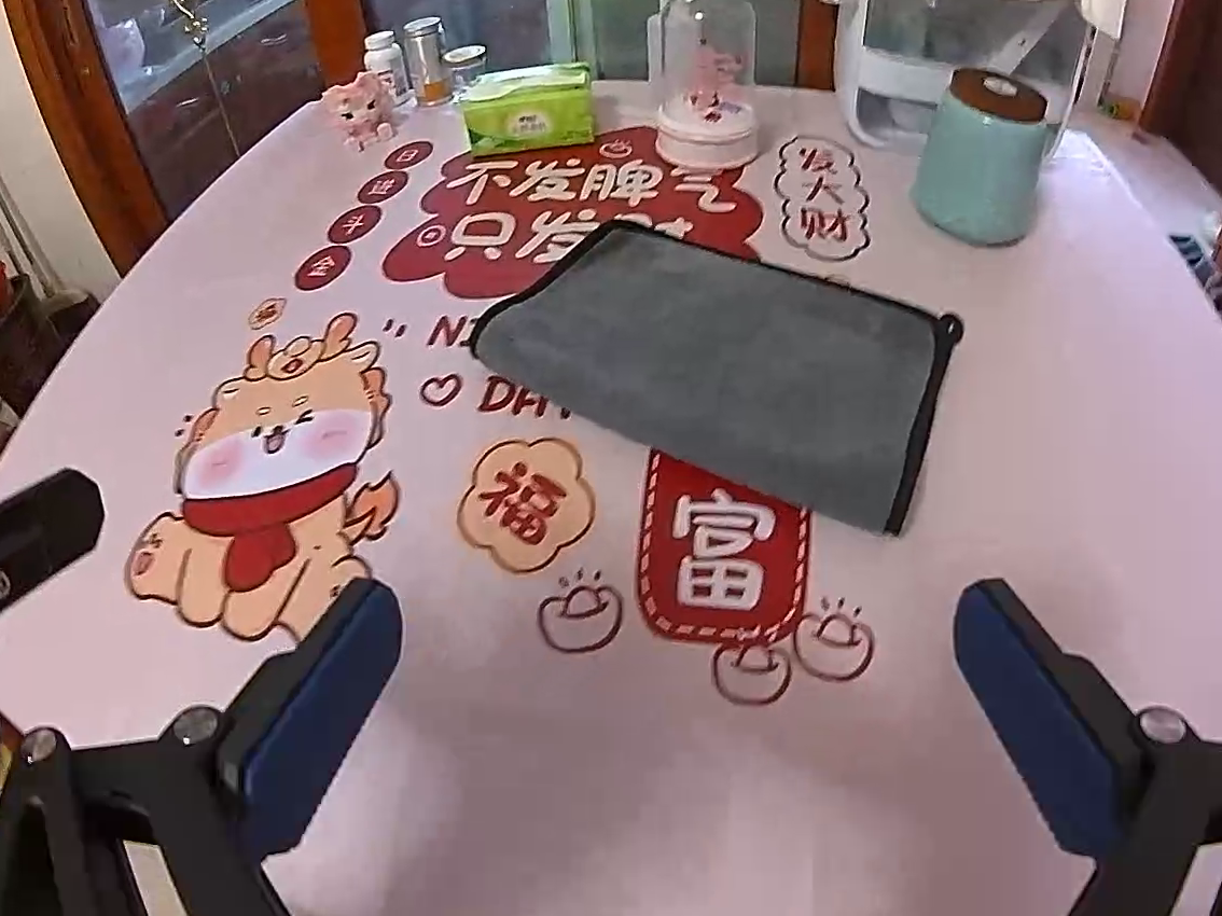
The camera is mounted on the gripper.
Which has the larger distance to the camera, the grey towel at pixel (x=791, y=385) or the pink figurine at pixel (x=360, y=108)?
pink figurine
